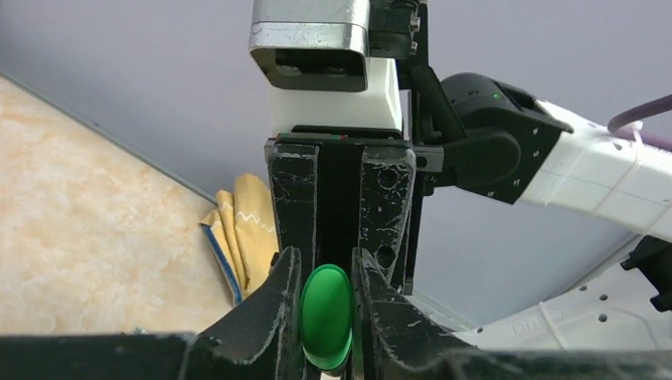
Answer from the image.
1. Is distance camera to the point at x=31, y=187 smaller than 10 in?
Nope
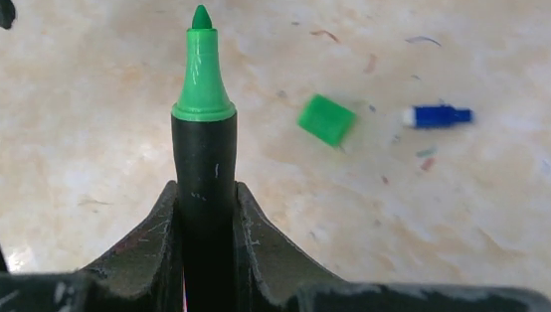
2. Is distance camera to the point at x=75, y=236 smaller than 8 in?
Nope
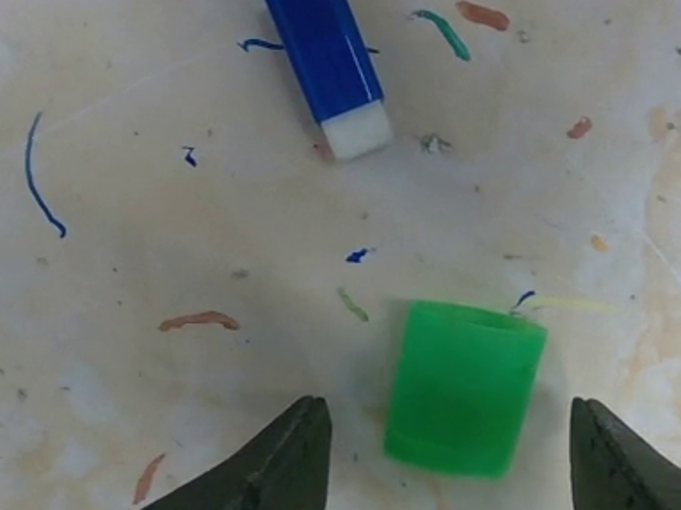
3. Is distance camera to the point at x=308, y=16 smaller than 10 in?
Yep
